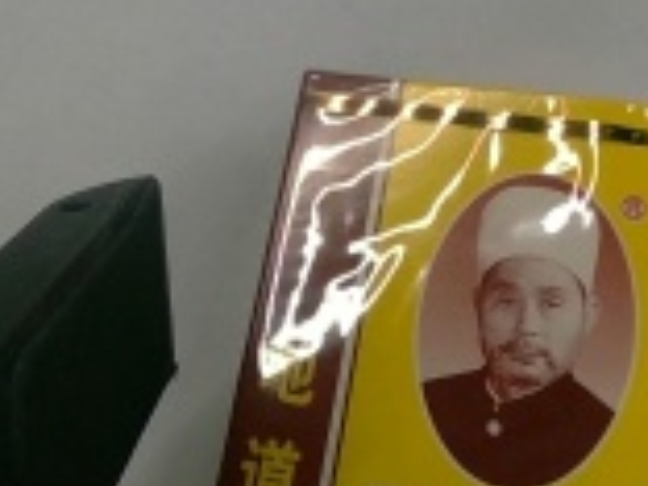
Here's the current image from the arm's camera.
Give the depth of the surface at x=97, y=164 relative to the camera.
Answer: Maybe 13.6 centimetres.
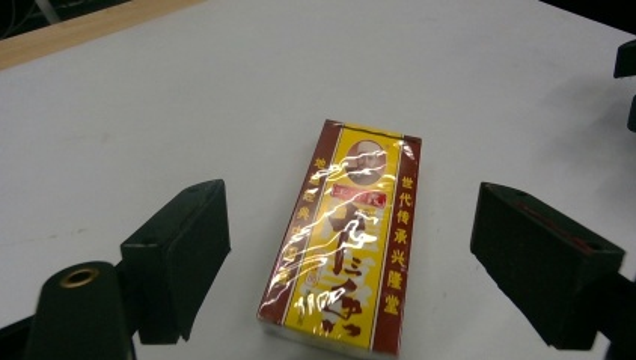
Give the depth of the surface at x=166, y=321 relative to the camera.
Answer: Maybe 6.6 centimetres.
